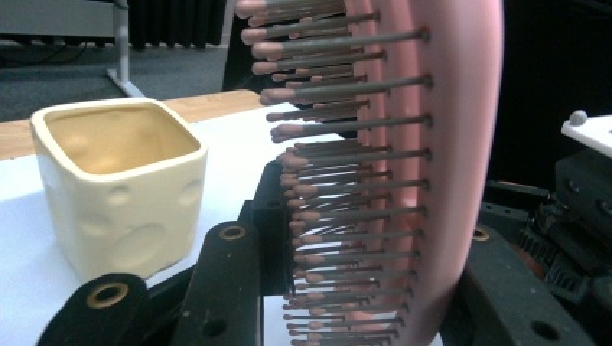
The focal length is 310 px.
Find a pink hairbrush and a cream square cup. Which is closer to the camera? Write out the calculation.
Pink hairbrush: at (390, 62), depth ≈ 5.6 cm
Cream square cup: at (121, 154), depth ≈ 24.5 cm
Comparison: 5.6 < 24.5
Closer to the camera: pink hairbrush
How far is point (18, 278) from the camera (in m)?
0.21
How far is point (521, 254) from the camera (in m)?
0.18
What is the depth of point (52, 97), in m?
1.34
